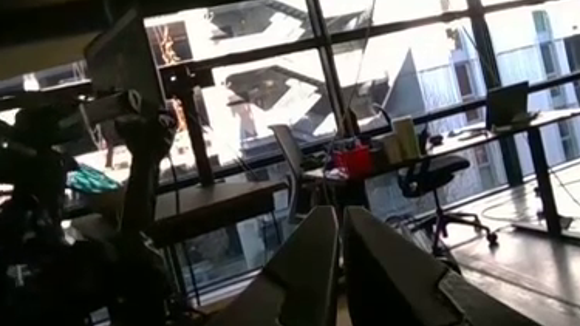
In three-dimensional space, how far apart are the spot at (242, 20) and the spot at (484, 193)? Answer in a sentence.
Measured in 3D, the distance from the spot at (242, 20) to the spot at (484, 193) is 2.53 m.
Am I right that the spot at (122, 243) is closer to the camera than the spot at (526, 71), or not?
yep
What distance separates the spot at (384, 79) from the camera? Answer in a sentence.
Along the camera's viewing axis, the spot at (384, 79) is 4.07 m out.
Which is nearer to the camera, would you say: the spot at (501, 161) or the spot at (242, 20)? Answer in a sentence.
Comparing the spot at (501, 161) and the spot at (242, 20), the smaller distance from the camera belongs to the spot at (242, 20).
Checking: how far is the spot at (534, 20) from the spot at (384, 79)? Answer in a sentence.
The distance of the spot at (534, 20) from the spot at (384, 79) is about 1.65 m.
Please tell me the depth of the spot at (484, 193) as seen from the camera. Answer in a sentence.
The camera is separated from the spot at (484, 193) by 4.34 m.
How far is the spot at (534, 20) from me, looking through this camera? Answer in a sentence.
From where the picture was taken, the spot at (534, 20) is about 4.48 m away.
